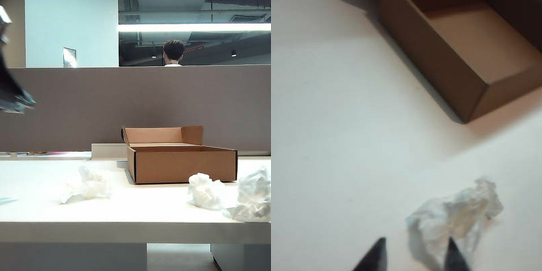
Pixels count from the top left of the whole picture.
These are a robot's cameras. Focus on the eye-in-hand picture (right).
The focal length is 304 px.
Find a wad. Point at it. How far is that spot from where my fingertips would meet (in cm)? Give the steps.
Where the fingertips would meet: at (417, 249), depth ~ 9.5 cm
Wad: at (458, 217), depth ~ 23.7 cm
Forward = object depth - fingertip depth = 23.7 - 9.5 = 14.2 cm
Right of the fingertips ~ 1.8 cm
Down from the fingertips ~ 3.2 cm
Total distance = sqrt(forward**2 + right**2 + down**2) = sqrt(14.2**2 + 1.8**2 + 3.2**2) = 14.7 cm
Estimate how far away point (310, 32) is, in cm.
34.1
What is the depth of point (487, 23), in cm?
46.0
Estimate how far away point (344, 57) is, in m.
0.34
